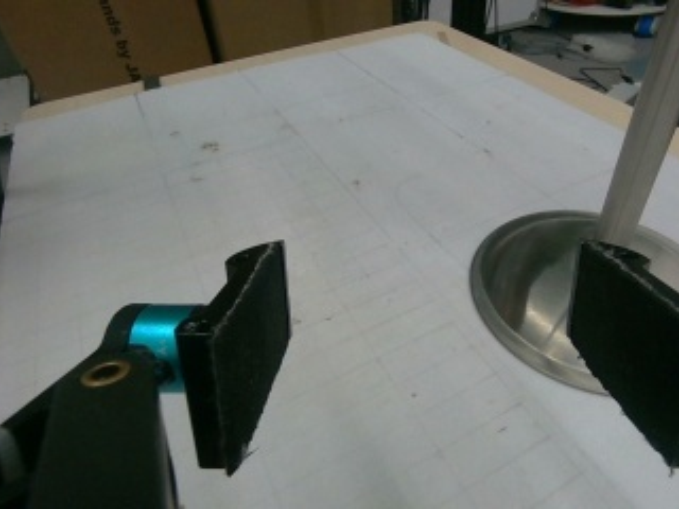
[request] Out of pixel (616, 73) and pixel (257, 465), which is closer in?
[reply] pixel (257, 465)
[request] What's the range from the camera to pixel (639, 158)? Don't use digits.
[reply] twenty centimetres
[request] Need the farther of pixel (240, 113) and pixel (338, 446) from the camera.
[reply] pixel (240, 113)
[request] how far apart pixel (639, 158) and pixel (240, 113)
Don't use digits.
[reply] forty centimetres
